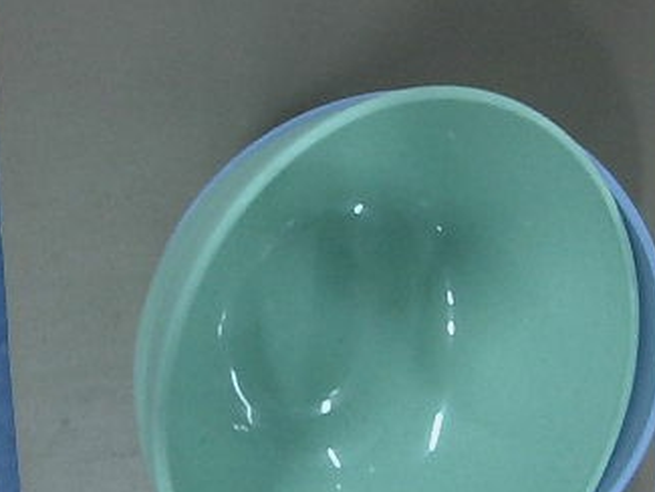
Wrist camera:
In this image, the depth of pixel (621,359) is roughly 27.7 centimetres.
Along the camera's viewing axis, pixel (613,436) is 27.5 centimetres out.
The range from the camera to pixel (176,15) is 31.4 centimetres.
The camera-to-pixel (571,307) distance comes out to 28.7 centimetres.
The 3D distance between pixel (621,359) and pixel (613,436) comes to 2.3 centimetres.
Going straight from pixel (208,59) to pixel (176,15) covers 1.7 centimetres.
